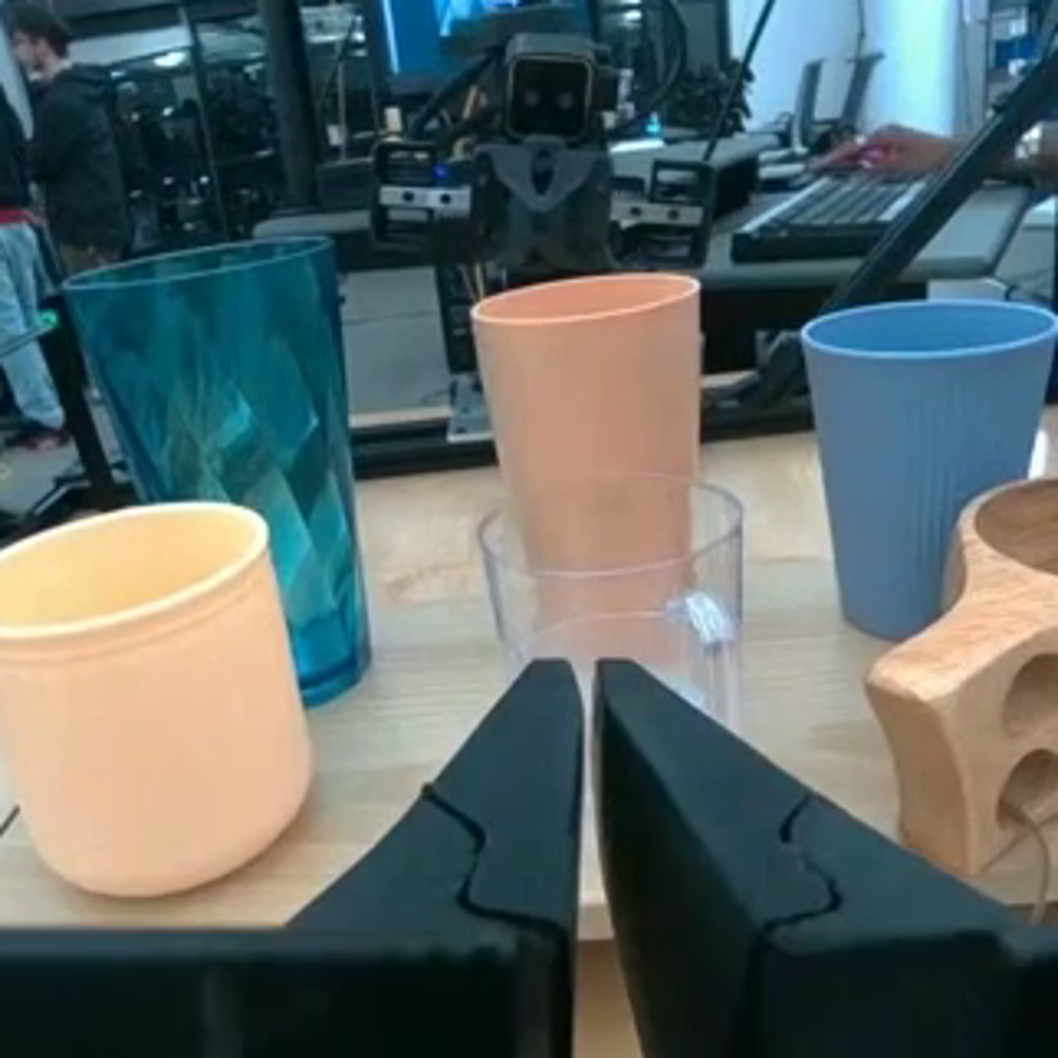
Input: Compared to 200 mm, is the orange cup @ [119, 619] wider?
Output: no
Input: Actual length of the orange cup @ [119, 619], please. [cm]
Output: 11.4 cm
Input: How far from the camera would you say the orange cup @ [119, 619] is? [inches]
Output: 10.1 in
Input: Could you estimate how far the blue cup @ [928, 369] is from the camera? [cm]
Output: 32.5 cm
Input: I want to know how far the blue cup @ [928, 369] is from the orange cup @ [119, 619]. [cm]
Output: 24.4 cm
